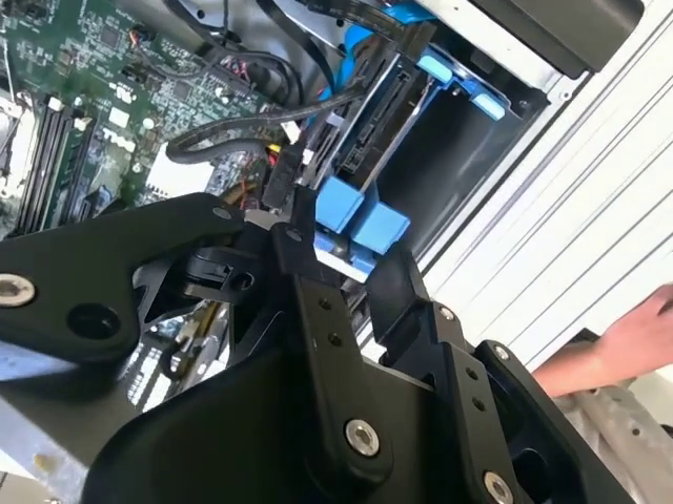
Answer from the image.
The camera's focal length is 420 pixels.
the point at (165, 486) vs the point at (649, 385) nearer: the point at (165, 486)
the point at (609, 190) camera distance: 0.366 m
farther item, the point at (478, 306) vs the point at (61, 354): the point at (478, 306)
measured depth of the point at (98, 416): 0.064 m
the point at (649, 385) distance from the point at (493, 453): 0.741 m
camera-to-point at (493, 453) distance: 0.076 m
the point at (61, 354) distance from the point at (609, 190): 0.423 m
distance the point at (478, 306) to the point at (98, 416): 0.416 m
